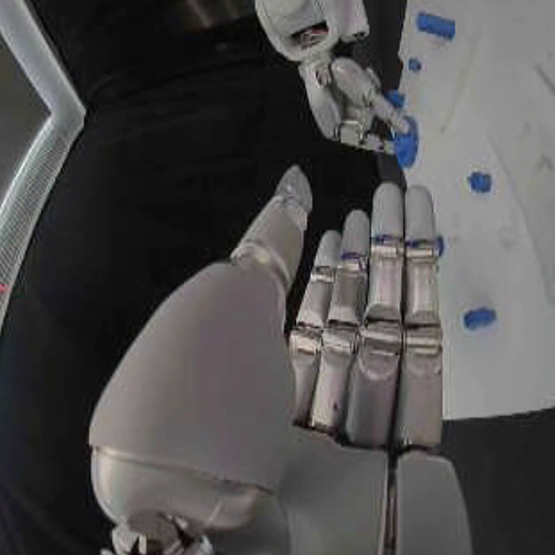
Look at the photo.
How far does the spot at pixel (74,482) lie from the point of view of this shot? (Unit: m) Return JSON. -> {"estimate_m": 0.501}
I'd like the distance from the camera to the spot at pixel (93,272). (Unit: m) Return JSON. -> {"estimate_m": 0.786}
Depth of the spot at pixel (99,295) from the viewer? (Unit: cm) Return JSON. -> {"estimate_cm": 75.5}
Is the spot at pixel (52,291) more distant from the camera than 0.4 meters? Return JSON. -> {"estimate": true}
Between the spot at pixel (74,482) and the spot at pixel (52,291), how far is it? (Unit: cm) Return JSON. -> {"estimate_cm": 64.2}
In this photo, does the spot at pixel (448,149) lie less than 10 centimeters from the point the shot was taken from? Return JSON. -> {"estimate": false}
